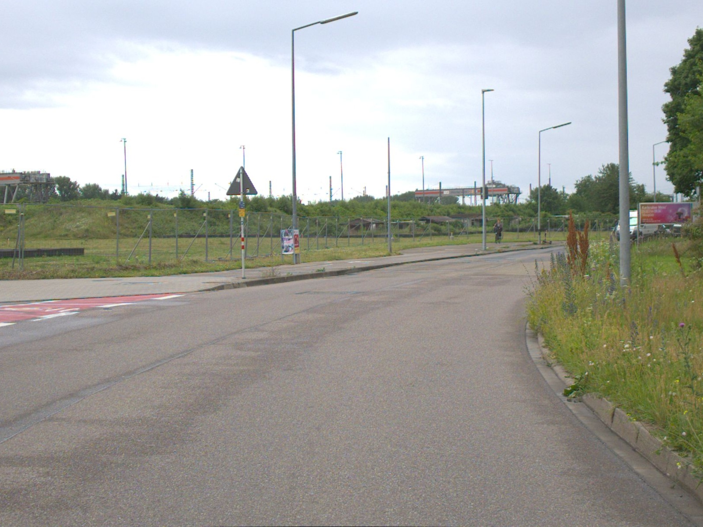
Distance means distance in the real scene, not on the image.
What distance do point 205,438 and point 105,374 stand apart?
164 inches

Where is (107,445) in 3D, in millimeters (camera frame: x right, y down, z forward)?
(-1569, 1163, 9663)

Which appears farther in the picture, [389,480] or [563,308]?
[563,308]

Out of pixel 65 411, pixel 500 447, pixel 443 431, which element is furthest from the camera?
pixel 65 411

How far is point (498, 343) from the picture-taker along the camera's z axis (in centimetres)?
1768

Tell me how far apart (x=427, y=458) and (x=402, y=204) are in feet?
200

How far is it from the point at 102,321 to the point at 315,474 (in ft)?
42.9

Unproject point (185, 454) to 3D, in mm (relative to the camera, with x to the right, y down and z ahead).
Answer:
(-1028, 1175, 9291)

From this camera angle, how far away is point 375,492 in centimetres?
804

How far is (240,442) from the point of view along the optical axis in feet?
32.0

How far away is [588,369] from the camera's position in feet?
45.9

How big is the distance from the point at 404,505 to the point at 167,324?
12.9m

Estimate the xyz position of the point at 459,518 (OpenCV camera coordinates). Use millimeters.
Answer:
(527, 1234, 7334)

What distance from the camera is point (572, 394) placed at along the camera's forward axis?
492 inches

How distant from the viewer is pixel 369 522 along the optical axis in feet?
24.1

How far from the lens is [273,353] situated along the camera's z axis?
53.2ft

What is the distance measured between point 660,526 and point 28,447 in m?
4.18

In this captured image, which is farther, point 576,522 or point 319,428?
point 319,428

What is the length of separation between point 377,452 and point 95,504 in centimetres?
245

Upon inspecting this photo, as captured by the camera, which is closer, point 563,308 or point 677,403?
point 677,403

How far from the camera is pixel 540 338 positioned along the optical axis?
1822 cm

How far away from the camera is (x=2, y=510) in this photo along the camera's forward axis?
7.46 m

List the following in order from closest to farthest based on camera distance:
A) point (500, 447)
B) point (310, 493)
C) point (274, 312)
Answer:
point (310, 493)
point (500, 447)
point (274, 312)
